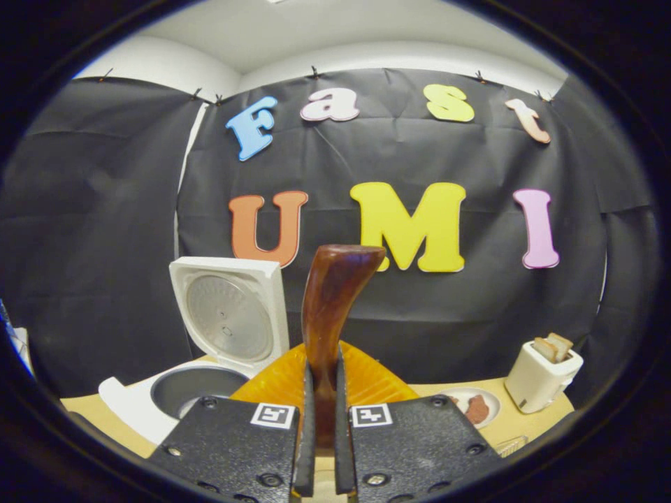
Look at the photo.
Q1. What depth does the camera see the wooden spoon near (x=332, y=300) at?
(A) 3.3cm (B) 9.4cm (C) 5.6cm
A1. (B)

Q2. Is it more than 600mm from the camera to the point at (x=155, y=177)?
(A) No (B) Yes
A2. (B)

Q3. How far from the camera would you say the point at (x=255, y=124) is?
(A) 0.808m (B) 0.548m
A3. (A)

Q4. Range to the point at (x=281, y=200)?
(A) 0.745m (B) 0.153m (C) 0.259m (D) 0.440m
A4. (A)

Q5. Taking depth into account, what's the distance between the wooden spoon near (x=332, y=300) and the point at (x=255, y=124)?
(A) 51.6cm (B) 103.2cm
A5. (B)

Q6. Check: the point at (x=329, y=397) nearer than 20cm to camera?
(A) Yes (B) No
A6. (A)

